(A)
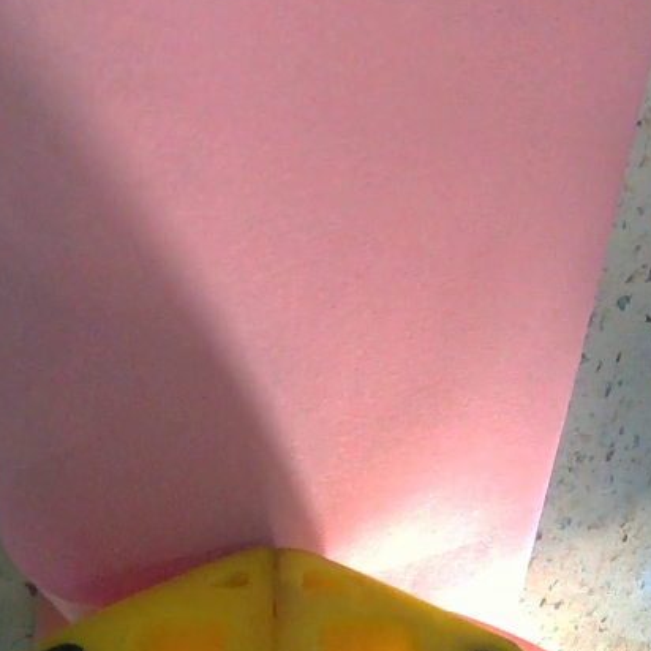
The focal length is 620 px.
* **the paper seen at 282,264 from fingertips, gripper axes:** Right: 1 millimeter, up: 46 millimeters and forward: 12 millimeters
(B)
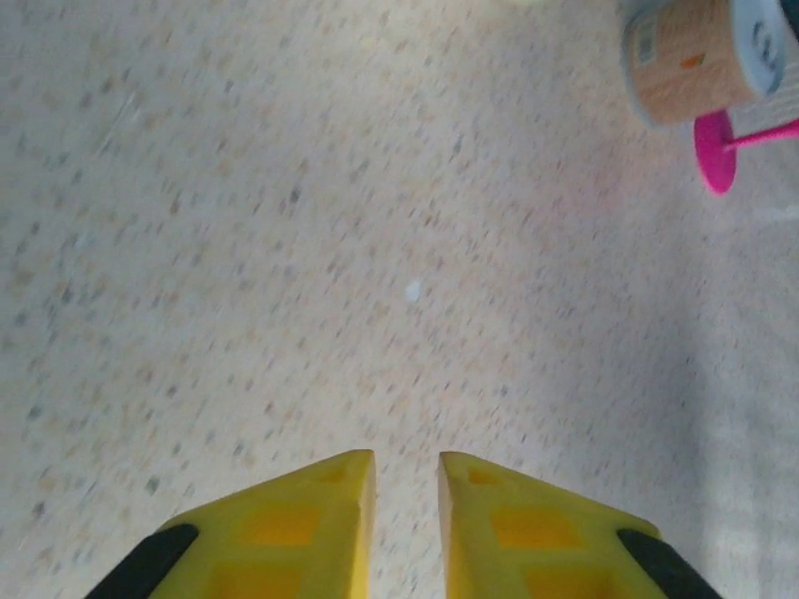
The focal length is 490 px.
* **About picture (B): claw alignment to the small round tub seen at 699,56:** Right: 165 millimeters and up: 71 millimeters
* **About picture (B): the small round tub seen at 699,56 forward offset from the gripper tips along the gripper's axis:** 243 millimeters
